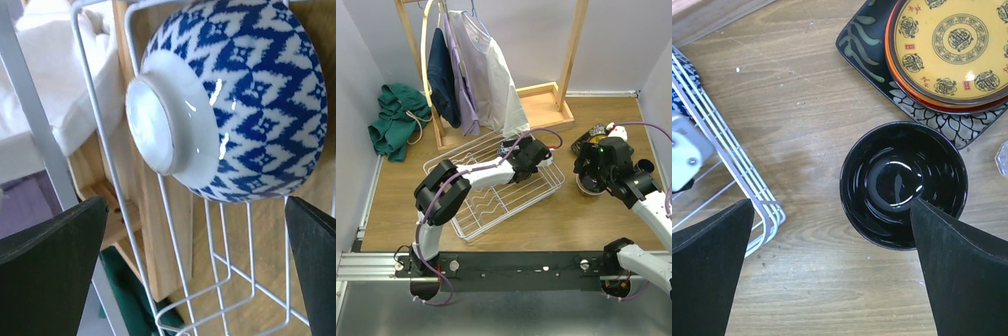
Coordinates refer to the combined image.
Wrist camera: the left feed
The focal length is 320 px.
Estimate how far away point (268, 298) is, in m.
0.279
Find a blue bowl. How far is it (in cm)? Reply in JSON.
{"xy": [246, 87], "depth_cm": 12.6}
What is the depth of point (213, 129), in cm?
13.3
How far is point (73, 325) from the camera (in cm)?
11.4
